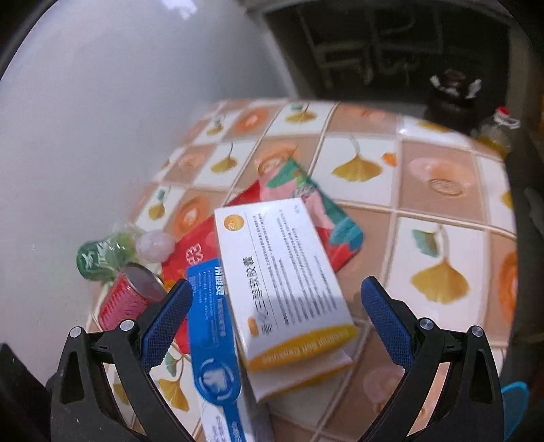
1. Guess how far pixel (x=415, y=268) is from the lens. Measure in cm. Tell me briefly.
Measured from the camera, pixel (x=415, y=268) is 13.3 centimeters away.
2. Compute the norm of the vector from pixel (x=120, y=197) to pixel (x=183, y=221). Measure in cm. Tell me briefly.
The distance from pixel (x=120, y=197) to pixel (x=183, y=221) is 22.5 centimeters.
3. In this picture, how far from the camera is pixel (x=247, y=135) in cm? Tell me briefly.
The depth of pixel (x=247, y=135) is 31.0 centimeters.
